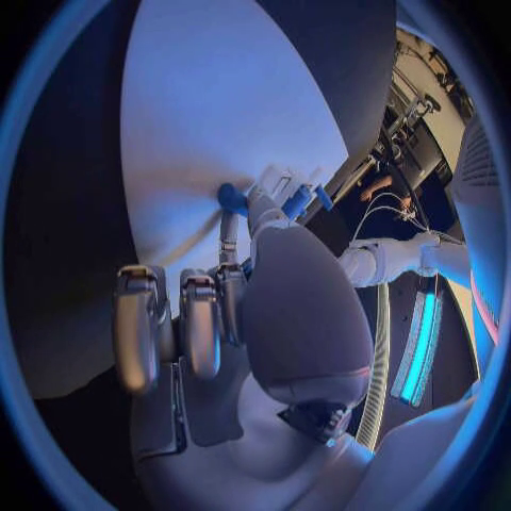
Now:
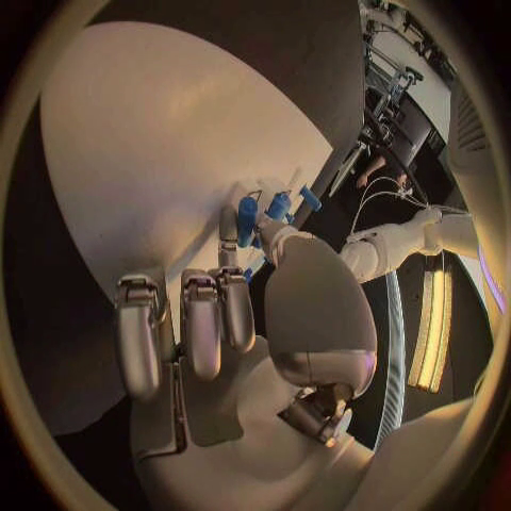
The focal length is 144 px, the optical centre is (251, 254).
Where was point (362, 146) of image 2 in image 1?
[372, 160]
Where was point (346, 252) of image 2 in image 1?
[346, 257]
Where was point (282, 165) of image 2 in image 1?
[307, 160]
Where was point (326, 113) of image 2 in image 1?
[350, 121]
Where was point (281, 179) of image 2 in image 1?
[303, 173]
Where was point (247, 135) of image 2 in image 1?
[289, 123]
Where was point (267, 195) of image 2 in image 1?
[294, 183]
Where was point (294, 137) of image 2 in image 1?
[322, 137]
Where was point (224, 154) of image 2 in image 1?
[268, 134]
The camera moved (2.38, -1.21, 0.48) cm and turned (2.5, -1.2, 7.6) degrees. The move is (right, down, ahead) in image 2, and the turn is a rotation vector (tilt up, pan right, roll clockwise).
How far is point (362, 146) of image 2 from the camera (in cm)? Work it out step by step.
Match in image 1: (372, 160)
Lens distortion: too large to triangulate
Depth by eye ≈ 96.6 cm
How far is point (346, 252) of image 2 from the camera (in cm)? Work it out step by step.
Match in image 1: (346, 257)
Lens distortion: too large to triangulate
Depth by eye ≈ 32.8 cm
